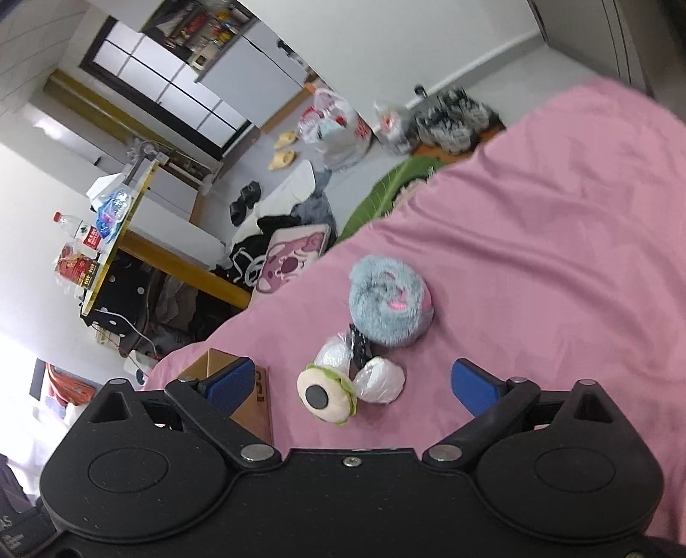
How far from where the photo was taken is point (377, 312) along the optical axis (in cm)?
27.4

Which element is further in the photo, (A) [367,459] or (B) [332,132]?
(B) [332,132]

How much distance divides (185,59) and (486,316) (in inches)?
112.71

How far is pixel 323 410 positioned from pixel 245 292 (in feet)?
3.282

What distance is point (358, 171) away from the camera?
4.093ft

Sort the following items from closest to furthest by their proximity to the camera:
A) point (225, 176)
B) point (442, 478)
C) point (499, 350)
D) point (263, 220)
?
point (442, 478), point (499, 350), point (263, 220), point (225, 176)

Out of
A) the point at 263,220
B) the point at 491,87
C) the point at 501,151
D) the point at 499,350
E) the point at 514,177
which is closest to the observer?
the point at 499,350

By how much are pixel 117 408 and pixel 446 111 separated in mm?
1093

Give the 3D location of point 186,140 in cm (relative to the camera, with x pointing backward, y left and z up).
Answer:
(-246.7, 154.0, 133.1)

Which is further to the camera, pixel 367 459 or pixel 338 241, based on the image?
pixel 338 241

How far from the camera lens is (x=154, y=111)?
7.096 ft

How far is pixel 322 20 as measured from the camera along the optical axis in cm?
81.0

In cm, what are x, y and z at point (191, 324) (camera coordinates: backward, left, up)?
(-136.7, 76.0, -19.2)

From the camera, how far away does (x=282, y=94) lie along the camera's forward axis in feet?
6.513

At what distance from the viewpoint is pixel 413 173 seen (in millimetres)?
1039

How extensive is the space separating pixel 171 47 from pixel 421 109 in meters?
2.235

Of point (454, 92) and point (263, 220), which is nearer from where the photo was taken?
point (454, 92)

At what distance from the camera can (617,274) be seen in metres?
0.181

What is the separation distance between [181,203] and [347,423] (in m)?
2.629

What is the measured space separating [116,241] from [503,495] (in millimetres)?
838

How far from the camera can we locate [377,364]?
0.893ft

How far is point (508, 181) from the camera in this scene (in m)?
0.276

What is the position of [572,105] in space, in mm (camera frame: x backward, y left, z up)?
(-252, -245, 198)
